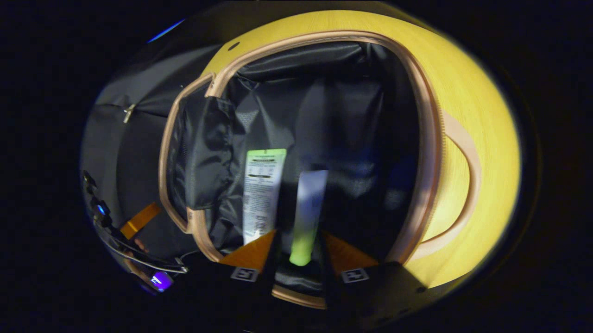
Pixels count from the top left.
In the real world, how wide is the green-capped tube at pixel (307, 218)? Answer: 2.1 centimetres
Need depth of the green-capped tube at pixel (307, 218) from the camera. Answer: 12.0 centimetres
